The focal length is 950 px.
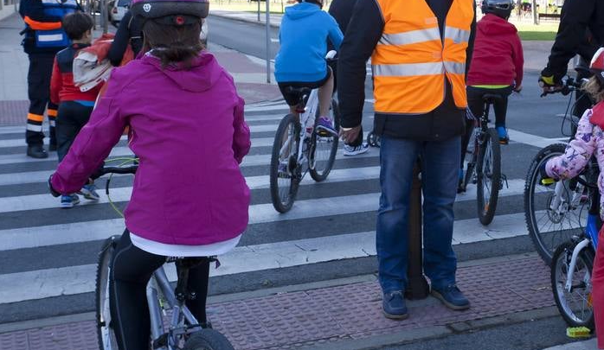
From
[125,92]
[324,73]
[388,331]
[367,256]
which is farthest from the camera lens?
[324,73]

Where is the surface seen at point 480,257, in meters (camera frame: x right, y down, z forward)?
(1.26, 0.59, 6.67)

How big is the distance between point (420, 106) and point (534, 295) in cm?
140

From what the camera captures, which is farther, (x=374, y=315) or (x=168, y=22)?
(x=374, y=315)

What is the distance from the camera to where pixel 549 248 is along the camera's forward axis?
626 centimetres

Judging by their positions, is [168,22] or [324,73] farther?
[324,73]

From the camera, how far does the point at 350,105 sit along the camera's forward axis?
5.67 metres

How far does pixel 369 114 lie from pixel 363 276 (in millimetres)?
7792

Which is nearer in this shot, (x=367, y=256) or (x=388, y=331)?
(x=388, y=331)

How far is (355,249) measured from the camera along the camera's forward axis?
6923 mm

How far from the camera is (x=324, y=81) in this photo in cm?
876

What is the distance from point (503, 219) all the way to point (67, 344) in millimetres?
3825

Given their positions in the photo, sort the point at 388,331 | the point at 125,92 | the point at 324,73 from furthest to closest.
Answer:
1. the point at 324,73
2. the point at 388,331
3. the point at 125,92

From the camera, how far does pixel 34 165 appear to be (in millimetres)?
10502

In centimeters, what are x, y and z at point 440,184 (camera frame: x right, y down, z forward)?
(81, 6, 556)

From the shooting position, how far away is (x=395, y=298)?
214 inches

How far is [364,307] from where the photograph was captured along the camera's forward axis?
18.4 ft

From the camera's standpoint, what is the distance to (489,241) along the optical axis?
7.07 metres

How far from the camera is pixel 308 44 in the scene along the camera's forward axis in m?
8.66

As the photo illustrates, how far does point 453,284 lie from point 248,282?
4.54ft

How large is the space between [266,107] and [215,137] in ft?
39.8

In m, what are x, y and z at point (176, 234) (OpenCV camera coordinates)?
(-0.44, 0.21, 3.56)

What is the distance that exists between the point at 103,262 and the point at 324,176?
489 cm
